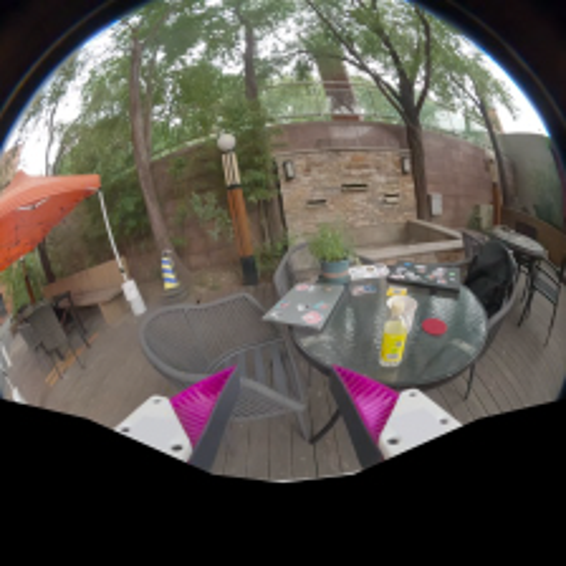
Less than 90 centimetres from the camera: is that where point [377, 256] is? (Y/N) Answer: N
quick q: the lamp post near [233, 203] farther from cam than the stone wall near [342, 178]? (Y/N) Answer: N
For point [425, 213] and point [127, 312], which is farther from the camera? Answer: point [425, 213]
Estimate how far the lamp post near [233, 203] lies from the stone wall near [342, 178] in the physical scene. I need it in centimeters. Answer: 190 centimetres
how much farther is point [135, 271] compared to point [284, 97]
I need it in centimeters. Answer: 61 centimetres
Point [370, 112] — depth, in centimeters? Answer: 283 centimetres
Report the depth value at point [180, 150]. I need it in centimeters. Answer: 267 centimetres
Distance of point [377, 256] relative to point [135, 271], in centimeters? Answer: 390 centimetres
